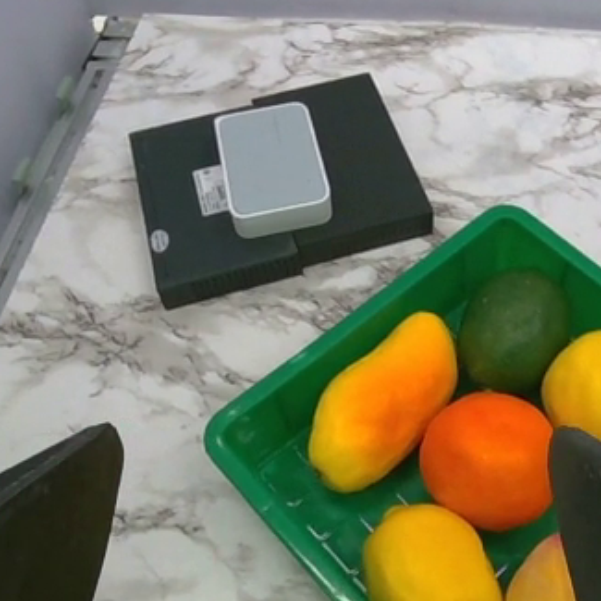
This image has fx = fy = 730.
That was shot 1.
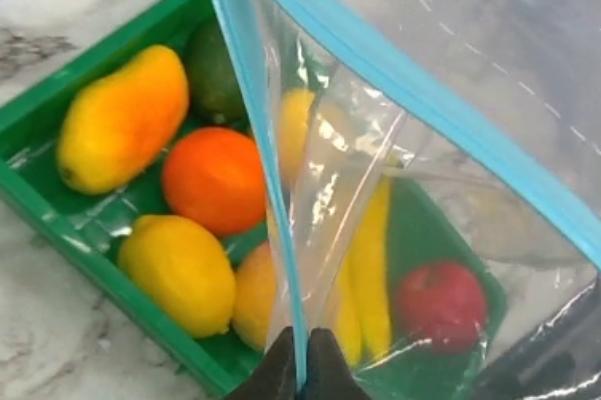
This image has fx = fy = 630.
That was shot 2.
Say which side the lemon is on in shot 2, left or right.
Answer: left
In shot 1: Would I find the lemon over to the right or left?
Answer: right
